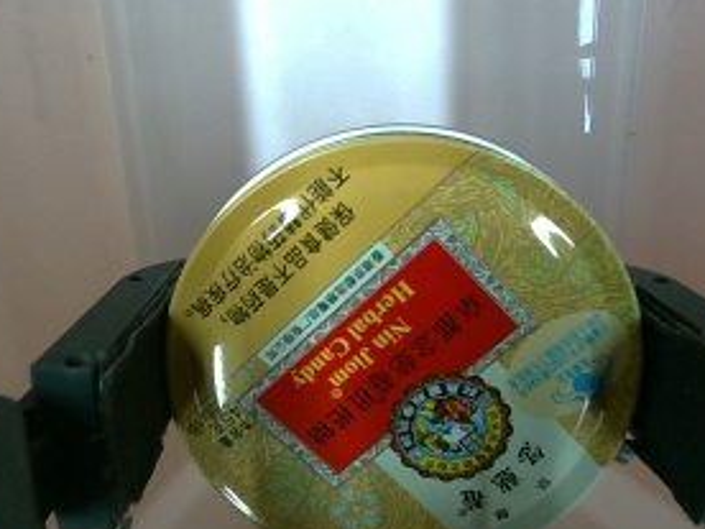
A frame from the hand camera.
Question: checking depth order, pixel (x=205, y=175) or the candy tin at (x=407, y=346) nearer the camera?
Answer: candy tin at (x=407, y=346)

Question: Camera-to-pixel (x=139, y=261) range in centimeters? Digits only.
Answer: 16.0

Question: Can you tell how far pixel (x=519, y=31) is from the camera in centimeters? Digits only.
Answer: 14.7

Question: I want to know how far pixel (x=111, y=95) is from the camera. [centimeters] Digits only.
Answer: 14.8

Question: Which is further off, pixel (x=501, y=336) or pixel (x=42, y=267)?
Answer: pixel (x=42, y=267)

